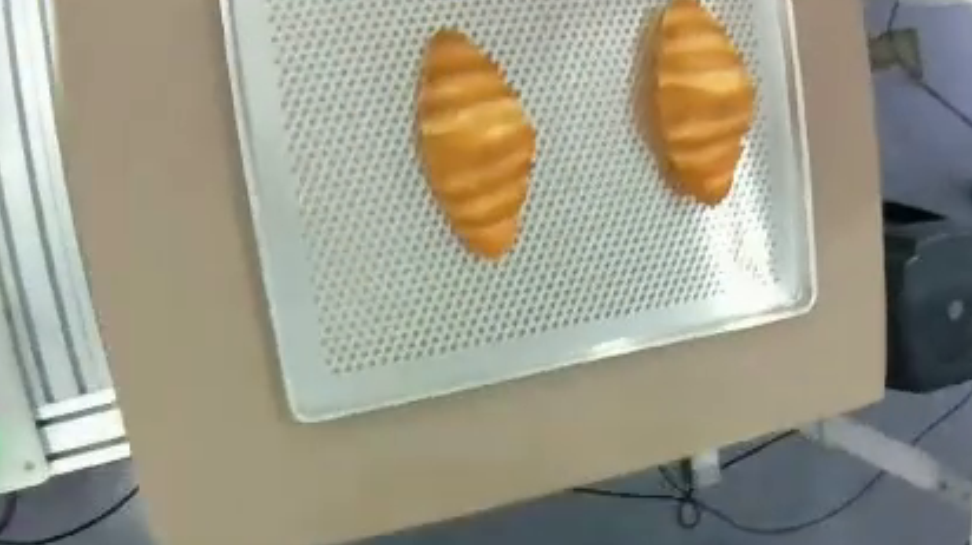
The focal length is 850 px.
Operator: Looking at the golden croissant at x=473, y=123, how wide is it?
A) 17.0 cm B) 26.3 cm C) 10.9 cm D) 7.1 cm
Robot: D)
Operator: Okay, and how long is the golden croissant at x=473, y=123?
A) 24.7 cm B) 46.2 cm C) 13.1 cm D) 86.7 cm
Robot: C)
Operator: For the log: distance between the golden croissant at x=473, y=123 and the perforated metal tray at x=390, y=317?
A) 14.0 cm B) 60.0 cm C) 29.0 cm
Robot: A)
